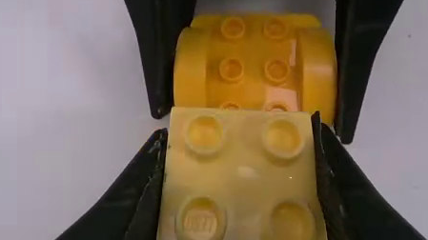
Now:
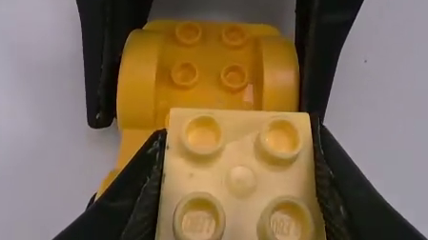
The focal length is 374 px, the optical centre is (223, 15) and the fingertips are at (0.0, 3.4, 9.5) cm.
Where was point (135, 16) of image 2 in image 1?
[183, 10]
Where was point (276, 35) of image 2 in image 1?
[317, 27]
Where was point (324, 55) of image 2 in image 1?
[359, 61]
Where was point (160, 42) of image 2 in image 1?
[208, 39]
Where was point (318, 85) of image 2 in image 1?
[354, 86]
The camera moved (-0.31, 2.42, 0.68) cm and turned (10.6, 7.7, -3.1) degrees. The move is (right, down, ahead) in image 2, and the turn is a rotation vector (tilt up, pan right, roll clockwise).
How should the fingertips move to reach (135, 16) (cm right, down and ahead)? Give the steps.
Match in image 1: (183, 10)
Lens distortion: small
With the camera's turn undone = (183, 10) rotated by (-10.6, -7.7, 3.1) degrees = (128, 77)
Disparity in y = 77 − 16 = 61 px
Pixels from centre = 77 − 15 = 62 px
Depth = (focal length × move down − pixels from centre × move ahead) ÷ disparity = (374 × 2.42 − 62 × 0.68) ÷ 61 = (905.08 − 42.16) ÷ 61 = 862.92 ÷ 61 = 14.1 cm
Right of the camera = (x − centre x) × depth ÷ focal length = (135 − 223) × 14.1 ÷ 374 = -3.3 cm
Down from the camera = (y − centre y) × depth ÷ focal length = (16 − 15) × 14.1 ÷ 374 = 0.0 cm
From the fingertips = (right, down, depth) − fingertips = (-3.3, 0.0, 14.1) − (0.0, 3.4, 9.5) = (-3.3, -3.4, 4.6) cm
Between the fingers? no
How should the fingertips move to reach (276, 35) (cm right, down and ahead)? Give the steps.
Match in image 1: (317, 27)
Lens distortion: small
With the camera's turn undone = (317, 27) rotated by (-10.6, -7.7, 3.1) degrees = (264, 100)
Disparity in y = 100 − 35 = 65 px
Pixels from centre = 100 − 15 = 85 px
Depth = (focal length × move down − pixels from centre × move ahead) ÷ disparity = (374 × 2.42 − 85 × 0.68) ÷ 65 = (905.08 − 57.8) ÷ 65 = 847.28 ÷ 65 = 13.0 cm
Right of the camera = (x − centre x) × depth ÷ focal length = (276 − 223) × 13.0 ÷ 374 = 1.8 cm
Down from the camera = (y − centre y) × depth ÷ focal length = (35 − 15) × 13.0 ÷ 374 = 0.7 cm
From the fingertips = (right, down, depth) − fingertips = (1.8, 0.7, 13.0) − (0.0, 3.4, 9.5) = (1.8, -2.7, 3.5) cm
Between the fingers? no
